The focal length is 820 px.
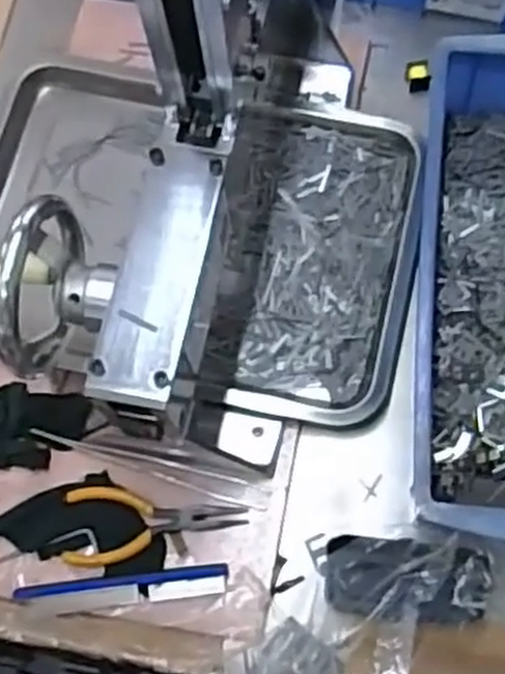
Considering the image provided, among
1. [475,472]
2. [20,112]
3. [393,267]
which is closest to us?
[475,472]

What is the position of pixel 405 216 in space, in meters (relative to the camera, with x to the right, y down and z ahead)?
(0.119, -0.093, 0.633)

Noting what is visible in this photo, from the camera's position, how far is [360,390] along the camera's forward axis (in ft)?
1.96

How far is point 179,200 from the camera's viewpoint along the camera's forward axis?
0.48m

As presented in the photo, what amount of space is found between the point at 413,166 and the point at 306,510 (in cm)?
28.4

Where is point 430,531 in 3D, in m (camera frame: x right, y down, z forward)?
(0.121, 0.132, 0.541)

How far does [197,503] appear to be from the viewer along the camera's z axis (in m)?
0.58

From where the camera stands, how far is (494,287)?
578 mm

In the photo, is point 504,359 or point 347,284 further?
point 347,284

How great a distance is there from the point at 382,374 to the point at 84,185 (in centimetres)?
29.0

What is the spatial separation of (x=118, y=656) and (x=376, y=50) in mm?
530

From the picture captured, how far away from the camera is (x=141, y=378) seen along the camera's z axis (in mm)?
441

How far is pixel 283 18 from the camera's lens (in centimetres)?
69.9

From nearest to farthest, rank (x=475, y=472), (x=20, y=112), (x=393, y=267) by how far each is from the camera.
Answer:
(x=475, y=472)
(x=393, y=267)
(x=20, y=112)

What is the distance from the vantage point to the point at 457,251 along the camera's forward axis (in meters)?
0.59

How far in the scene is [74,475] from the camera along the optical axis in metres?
0.59

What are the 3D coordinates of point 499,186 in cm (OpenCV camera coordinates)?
(18.6, -11.3, 61.4)

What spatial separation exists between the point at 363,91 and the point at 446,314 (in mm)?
230

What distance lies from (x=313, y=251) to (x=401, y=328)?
94mm

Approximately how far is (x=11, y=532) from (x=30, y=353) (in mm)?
144

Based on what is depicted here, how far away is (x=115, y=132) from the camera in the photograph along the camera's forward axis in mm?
691

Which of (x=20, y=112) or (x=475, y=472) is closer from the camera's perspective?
(x=475, y=472)

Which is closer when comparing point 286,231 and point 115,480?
point 115,480
